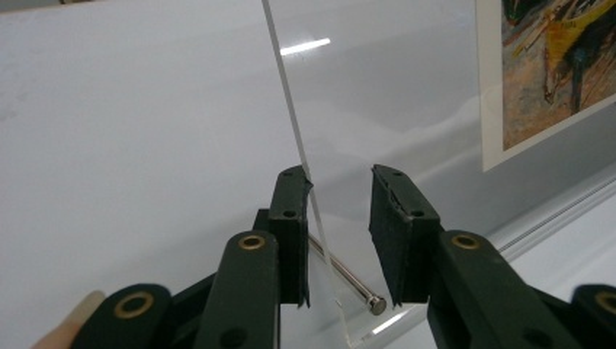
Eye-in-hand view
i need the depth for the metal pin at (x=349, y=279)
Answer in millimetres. 154 millimetres
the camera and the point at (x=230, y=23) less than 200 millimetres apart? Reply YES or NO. NO
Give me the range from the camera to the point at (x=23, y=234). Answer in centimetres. 17.5 centimetres
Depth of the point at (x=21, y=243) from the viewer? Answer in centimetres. 17.2 centimetres
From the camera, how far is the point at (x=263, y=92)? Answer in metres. 0.263 metres
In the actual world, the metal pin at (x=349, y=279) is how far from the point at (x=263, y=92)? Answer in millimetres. 172 millimetres
